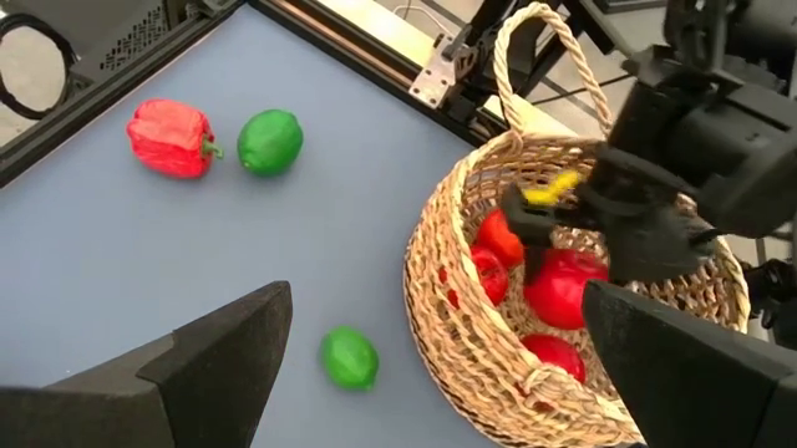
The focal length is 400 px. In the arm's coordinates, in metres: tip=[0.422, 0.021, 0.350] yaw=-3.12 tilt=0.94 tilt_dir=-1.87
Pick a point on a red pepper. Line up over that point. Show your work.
Red pepper: pixel (169, 132)
Going straight down, the gripper lands at: (275, 414)
Error right in the picture ≈ -0.151 m
Error up in the picture ≈ 0.251 m
Picture right, in the arm's axes = (cos(yaw), sin(yaw)) = (cos(-3.12), sin(-3.12)) = (-1.000, -0.022)
Picture up, in the arm's axes = (-sin(yaw), cos(yaw)) = (0.022, -1.000)
Move = error right × picture right + error up × picture up = -0.151 × (-1.000, -0.022) + 0.251 × (0.022, -1.000) = (0.157, -0.248) m
Target = tip + move = (0.422, 0.021) + (0.157, -0.248) = (0.579, -0.227) m
Length of the move = √(0.157² + (-0.248)²) = 0.294 m
Already lined up (within 0.02 m)? 0.294 ≥ 0.02, so no
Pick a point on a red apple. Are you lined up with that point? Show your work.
Red apple: pixel (570, 268)
Going straight down, the gripper lands at: (275, 414)
Error right in the picture ≈ 0.235 m
Error up in the picture ≈ 0.120 m
Picture right, in the arm's axes = (cos(yaw), sin(yaw)) = (cos(-3.12), sin(-3.12)) = (-1.000, -0.022)
Picture up, in the arm's axes = (-sin(yaw), cos(yaw)) = (0.022, -1.000)
Move = error right × picture right + error up × picture up = 0.235 × (-1.000, -0.022) + 0.120 × (0.022, -1.000) = (-0.232, -0.125) m
Target = tip + move = (0.422, 0.021) + (-0.232, -0.125) = (0.190, -0.104) m
Length of the move = √((-0.232)² + (-0.125)²) = 0.264 m
Lined up (within 0.02 m)? 0.264 ≥ 0.02, so no
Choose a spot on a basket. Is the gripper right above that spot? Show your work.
Basket: pixel (521, 400)
Going straight down, the gripper lands at: (275, 414)
Error right in the picture ≈ 0.167 m
Error up in the picture ≈ 0.002 m
Picture right, in the arm's axes = (cos(yaw), sin(yaw)) = (cos(-3.12), sin(-3.12)) = (-1.000, -0.022)
Picture up, in the arm's axes = (-sin(yaw), cos(yaw)) = (0.022, -1.000)
Move = error right × picture right + error up × picture up = 0.167 × (-1.000, -0.022) + 0.002 × (0.022, -1.000) = (-0.167, -0.006) m
Target = tip + move = (0.422, 0.021) + (-0.167, -0.006) = (0.255, 0.015) m
Length of the move = √((-0.167)² + (-0.006)²) = 0.167 m
Lined up (within 0.02 m)? 0.167 ≥ 0.02, so no
